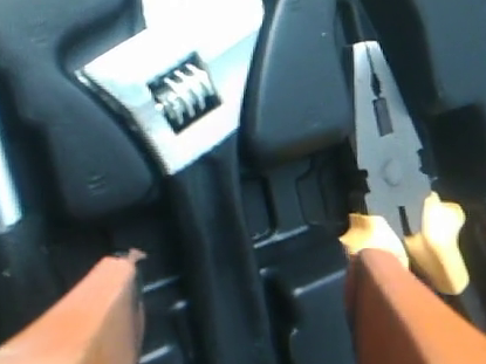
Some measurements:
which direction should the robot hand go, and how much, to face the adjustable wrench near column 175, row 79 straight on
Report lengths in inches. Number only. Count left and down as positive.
[+0.7, -1.5]
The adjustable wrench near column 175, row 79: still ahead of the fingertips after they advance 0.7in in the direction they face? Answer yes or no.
yes
